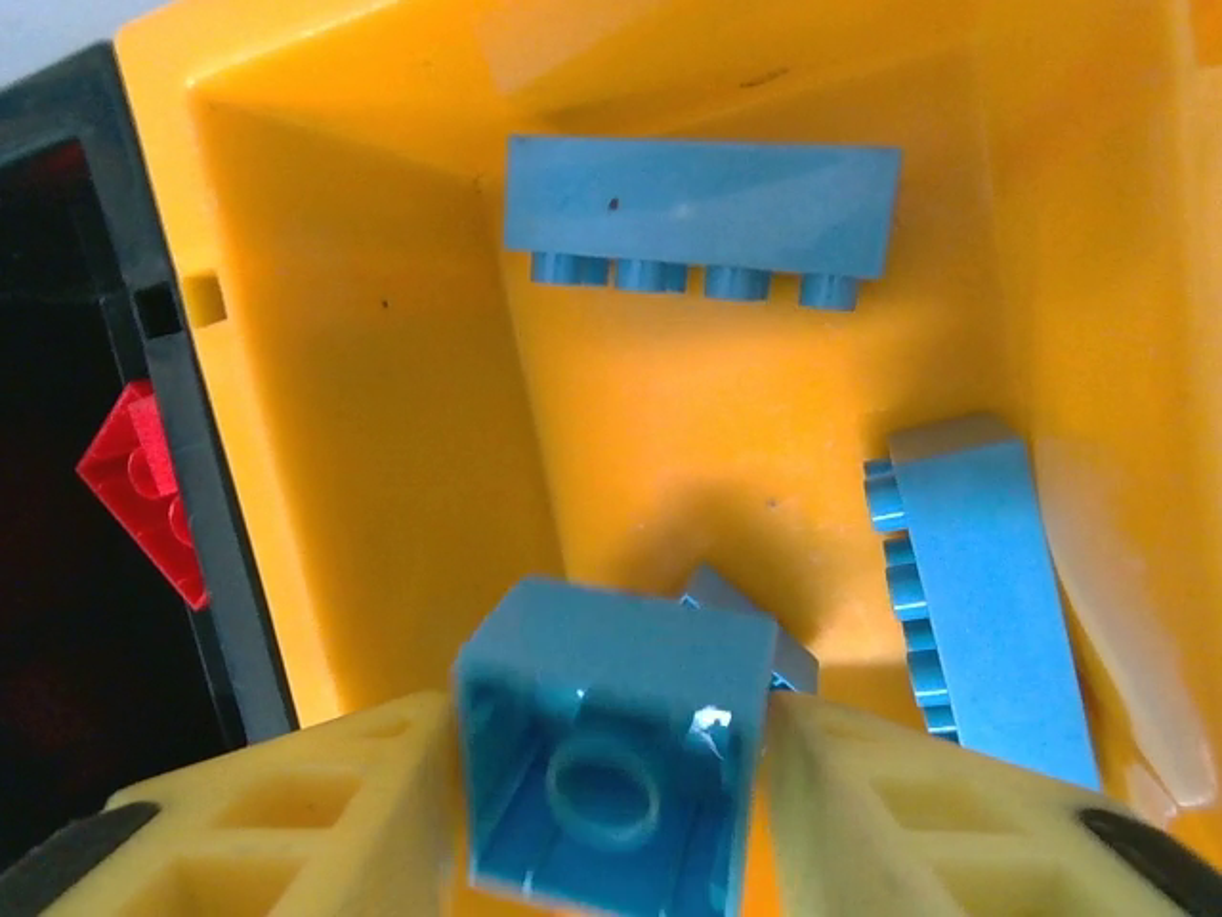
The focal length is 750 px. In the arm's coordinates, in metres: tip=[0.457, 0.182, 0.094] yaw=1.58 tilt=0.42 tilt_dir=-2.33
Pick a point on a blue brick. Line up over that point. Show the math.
Blue brick: pixel (611, 734)
Spot straight below the gripper: (618, 726)
Offset right in the picture ≈ 0.003 m
Offset up in the picture ≈ 0.006 m
Picture right, in the arm's axes = (cos(yaw), sin(yaw)) = (cos(1.58), sin(1.58)) = (-0.009, 1.000)
Picture up, in the arm's axes = (-sin(yaw), cos(yaw)) = (-1.000, -0.009)
Move = offset right * picture right + offset up * picture up = 0.003 * (-0.009, 1.000) + 0.006 * (-1.000, -0.009) = (-0.006, 0.003) m
New position = tip + move = (0.457, 0.182) + (-0.006, 0.003) = (0.451, 0.185) m
Length of the move = sqrt((-0.006)^2 + 0.003^2) = 0.007 m
Lined up before the move (within 0.02 m)? 0.007 < 0.02, so yes
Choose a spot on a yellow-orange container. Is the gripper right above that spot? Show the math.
Yellow-orange container: pixel (365, 383)
Spot straight below the gripper: (618, 726)
Offset right in the picture ≈ -0.046 m
Offset up in the picture ≈ 0.040 m
Picture right, in the arm's axes = (cos(yaw), sin(yaw)) = (cos(1.58), sin(1.58)) = (-0.009, 1.000)
Picture up, in the arm's axes = (-sin(yaw), cos(yaw)) = (-1.000, -0.009)
Move = offset right * picture right + offset up * picture up = -0.046 * (-0.009, 1.000) + 0.040 * (-1.000, -0.009) = (-0.040, -0.046) m
New position = tip + move = (0.457, 0.182) + (-0.040, -0.046) = (0.417, 0.136) m
Length of the move = sqrt((-0.040)^2 + (-0.046)^2) = 0.061 m
Lined up (within 0.02 m)? 0.061 >= 0.02, so no
